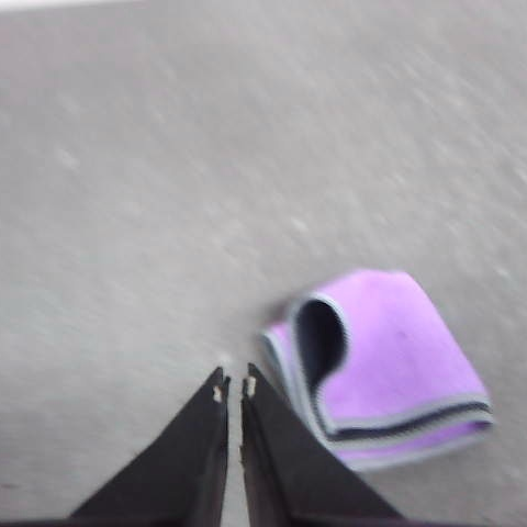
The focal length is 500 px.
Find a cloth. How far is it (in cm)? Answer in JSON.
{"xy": [378, 378], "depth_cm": 33.3}
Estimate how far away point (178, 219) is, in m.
0.427
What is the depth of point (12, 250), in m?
0.391
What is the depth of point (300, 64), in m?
0.590
